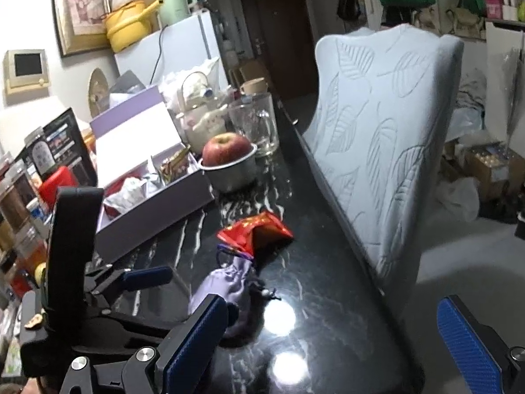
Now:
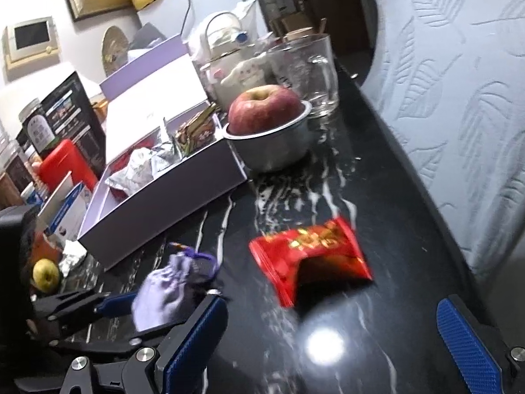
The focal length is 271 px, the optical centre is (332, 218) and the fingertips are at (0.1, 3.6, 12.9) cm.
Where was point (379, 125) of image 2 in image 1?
[308, 161]
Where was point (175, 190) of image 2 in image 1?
[163, 206]
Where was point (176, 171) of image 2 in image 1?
[165, 192]
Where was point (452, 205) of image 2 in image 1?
[364, 213]
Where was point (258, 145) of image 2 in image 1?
[222, 174]
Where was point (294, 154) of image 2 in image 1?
[246, 180]
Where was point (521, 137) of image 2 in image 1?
[403, 155]
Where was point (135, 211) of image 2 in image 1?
[131, 222]
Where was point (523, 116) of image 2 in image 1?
[403, 140]
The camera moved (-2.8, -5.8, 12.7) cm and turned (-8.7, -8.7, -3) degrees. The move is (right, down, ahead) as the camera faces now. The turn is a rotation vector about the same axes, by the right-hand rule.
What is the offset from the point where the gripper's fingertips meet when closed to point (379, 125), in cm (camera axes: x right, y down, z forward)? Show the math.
Match in image 1: (308, 161)
Lens distortion: too large to triangulate
Depth ≈ 31.1 cm
Right of the camera ≈ 5.7 cm
Down from the camera ≈ -11.2 cm
From the fingertips = (right, down, depth) − fingertips = (5.7, -11.2, 31.1) − (0.1, 3.6, 12.9) = (5.6, -14.8, 18.2) cm
Between the fingers? no
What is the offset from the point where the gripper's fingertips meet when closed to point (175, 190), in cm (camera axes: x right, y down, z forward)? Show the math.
Match in image 1: (163, 206)
Lens distortion: too large to triangulate
Depth ≈ 25.1 cm
Right of the camera ≈ -16.6 cm
Down from the camera ≈ -2.9 cm
From the fingertips = (right, down, depth) − fingertips = (-16.6, -2.9, 25.1) − (0.1, 3.6, 12.9) = (-16.7, -6.5, 12.2) cm
Between the fingers? no
